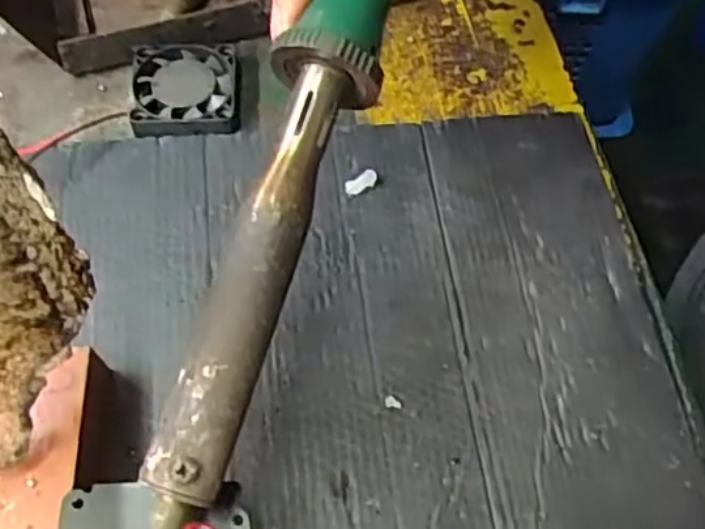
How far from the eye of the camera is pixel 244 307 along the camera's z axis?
0.633 ft

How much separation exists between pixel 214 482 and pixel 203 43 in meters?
0.19

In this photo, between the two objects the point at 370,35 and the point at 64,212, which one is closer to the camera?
the point at 370,35

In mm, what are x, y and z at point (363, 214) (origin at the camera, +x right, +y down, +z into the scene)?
(4, -18, 272)

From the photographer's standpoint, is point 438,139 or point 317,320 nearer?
point 317,320

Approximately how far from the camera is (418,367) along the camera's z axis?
24.6cm

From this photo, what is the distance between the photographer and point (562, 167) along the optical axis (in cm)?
28.2

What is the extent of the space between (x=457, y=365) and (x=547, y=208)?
0.07m

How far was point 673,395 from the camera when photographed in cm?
24.3

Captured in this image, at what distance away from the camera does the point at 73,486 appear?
0.21m

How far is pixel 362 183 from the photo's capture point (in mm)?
276

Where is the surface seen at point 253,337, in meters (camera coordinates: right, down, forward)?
(-0.025, 0.019, 0.193)

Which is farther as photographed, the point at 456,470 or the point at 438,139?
the point at 438,139

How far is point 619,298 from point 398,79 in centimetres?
12.5

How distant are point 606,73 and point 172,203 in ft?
2.01

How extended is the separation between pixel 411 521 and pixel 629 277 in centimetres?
11.4

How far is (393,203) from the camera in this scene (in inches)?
10.83

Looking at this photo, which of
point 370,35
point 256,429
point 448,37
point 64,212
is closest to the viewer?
point 370,35

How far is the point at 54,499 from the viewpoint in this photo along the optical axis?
0.20 metres

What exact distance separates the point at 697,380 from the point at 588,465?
0.433 feet

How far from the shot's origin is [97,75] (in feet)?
1.00

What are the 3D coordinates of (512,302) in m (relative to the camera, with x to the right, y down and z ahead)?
(0.055, 0.013, 0.256)

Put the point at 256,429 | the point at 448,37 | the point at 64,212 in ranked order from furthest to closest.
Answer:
the point at 448,37 → the point at 64,212 → the point at 256,429
